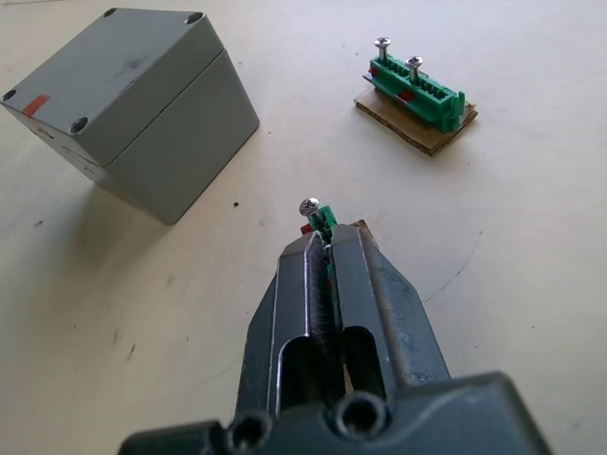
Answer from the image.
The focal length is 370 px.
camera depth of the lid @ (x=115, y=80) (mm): 132
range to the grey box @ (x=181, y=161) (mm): 157
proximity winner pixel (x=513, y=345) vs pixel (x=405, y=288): pixel (x=405, y=288)
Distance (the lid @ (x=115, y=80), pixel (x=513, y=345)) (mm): 155
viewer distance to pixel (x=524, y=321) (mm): 103
